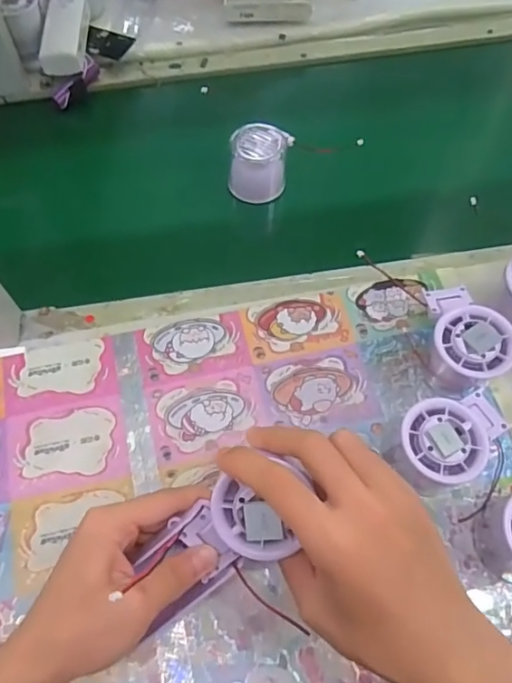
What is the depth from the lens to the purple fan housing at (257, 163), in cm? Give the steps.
Edge pixels: (259, 122), (259, 204)
True size across the line of sight ≈ 8.3 cm
Size in the image = 204 - 122 = 82 px
Focal length ≈ 530 px
Distance = focal length * true size / size in the image = 530 * 8.3 / 82 = 53.6 cm
